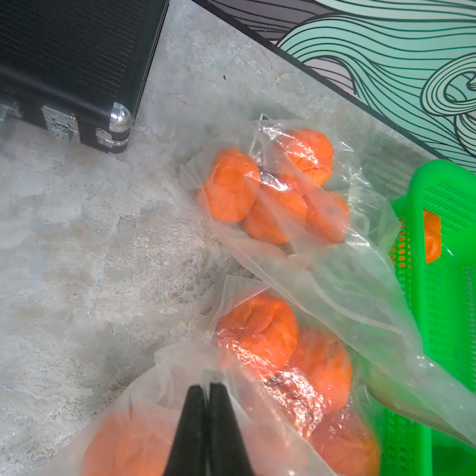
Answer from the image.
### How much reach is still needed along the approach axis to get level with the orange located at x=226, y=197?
17.5 centimetres.

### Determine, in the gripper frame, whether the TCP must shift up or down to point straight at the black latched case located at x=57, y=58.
Up.

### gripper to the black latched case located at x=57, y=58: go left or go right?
Left.

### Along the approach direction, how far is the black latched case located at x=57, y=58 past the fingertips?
18.2 centimetres.

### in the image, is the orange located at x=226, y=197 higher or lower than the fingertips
Higher.

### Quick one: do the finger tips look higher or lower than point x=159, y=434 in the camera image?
Higher.

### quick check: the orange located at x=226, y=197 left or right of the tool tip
Right.

